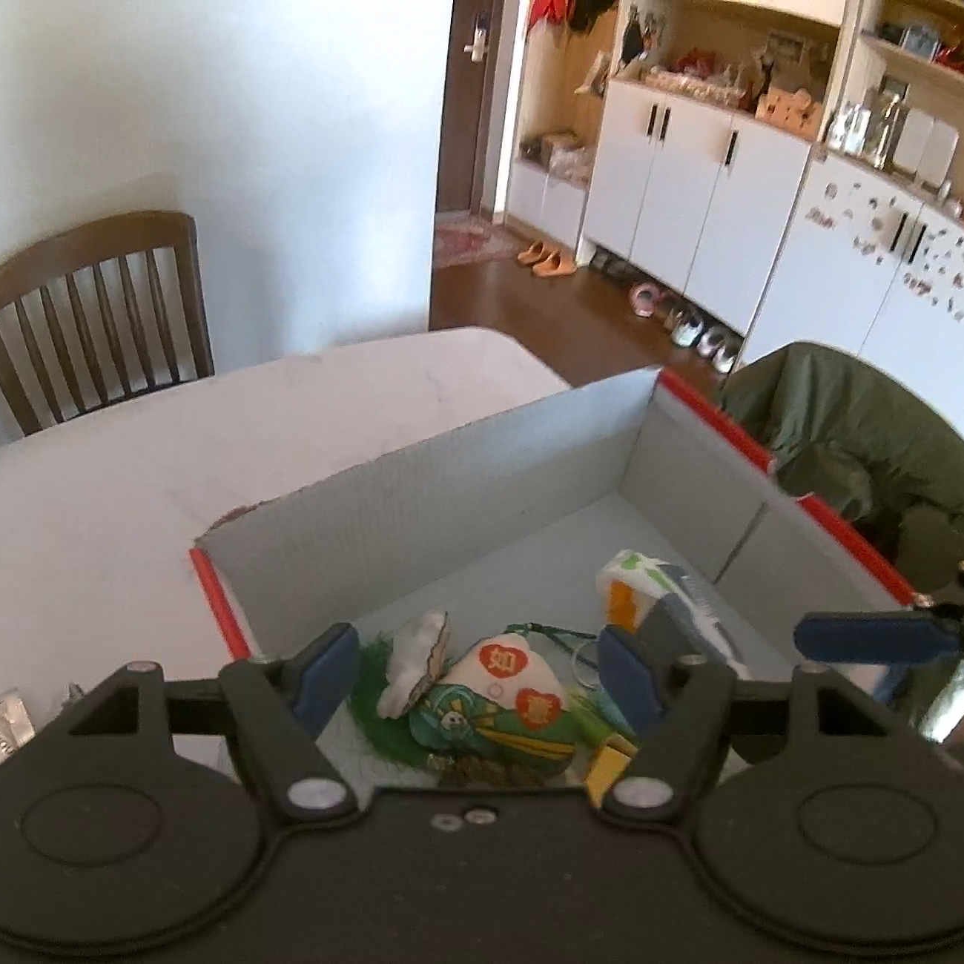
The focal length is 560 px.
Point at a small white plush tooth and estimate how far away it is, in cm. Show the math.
Pixel: (420, 657)
Edge pixels: (403, 716), (428, 612)
Size in the image = sqrt((428 - 403)^2 + (716 - 612)^2) = 107 px
True size ≈ 5.0 cm
Depth = focal length * true size / size in the image = 560 * 5.0 / 107 = 26.2 cm
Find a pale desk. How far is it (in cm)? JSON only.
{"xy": [87, 505], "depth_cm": 33.7}
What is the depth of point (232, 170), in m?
0.834
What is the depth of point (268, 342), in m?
1.153
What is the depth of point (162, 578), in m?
0.309
